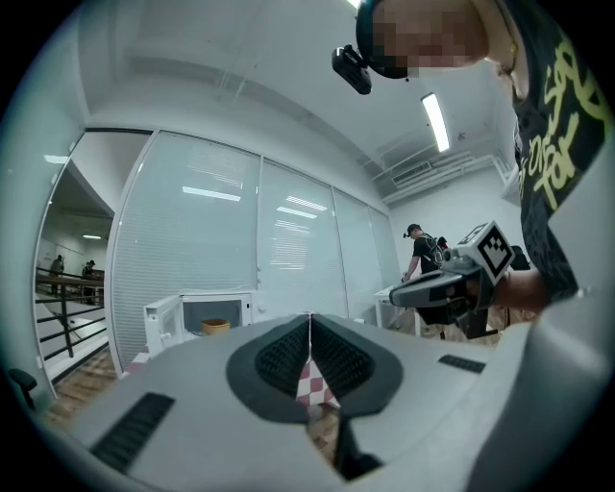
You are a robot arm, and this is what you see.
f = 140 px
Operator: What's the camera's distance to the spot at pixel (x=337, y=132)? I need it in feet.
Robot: 6.7ft
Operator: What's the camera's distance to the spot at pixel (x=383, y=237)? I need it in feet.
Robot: 8.7ft
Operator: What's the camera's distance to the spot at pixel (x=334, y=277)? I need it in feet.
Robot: 5.2ft
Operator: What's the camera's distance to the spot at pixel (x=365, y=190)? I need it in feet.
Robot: 8.5ft
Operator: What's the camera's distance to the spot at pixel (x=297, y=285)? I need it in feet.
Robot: 4.2ft
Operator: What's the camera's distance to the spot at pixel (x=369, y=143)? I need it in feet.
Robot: 7.3ft
